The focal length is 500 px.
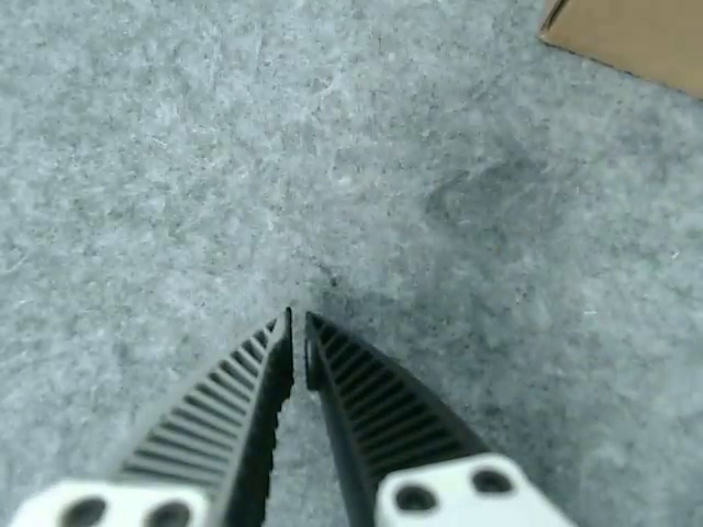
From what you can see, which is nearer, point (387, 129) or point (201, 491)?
point (201, 491)

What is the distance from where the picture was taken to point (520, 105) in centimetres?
15.0

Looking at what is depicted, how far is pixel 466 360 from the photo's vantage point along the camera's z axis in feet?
0.476

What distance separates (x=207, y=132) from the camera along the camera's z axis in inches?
5.82

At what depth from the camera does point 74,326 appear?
0.145 meters

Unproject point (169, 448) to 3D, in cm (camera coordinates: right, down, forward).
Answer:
(-2.8, 3.1, 8.2)

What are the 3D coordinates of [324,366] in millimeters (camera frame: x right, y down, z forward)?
(-3, 22, 106)

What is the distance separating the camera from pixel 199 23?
151 millimetres

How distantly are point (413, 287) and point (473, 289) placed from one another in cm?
1.8

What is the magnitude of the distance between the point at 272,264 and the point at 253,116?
4.4 cm

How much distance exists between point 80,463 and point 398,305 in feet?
0.330

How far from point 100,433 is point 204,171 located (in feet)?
0.265

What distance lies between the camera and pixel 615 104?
15.1 centimetres

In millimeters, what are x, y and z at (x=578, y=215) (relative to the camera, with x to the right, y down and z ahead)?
(70, -14, 148)

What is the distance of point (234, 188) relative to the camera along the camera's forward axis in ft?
0.482

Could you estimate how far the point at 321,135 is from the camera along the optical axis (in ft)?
0.486

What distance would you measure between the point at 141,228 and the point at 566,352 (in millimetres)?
129

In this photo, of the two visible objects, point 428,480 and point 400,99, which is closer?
point 428,480

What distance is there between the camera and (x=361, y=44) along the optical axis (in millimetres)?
150

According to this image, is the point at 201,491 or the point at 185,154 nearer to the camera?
the point at 201,491
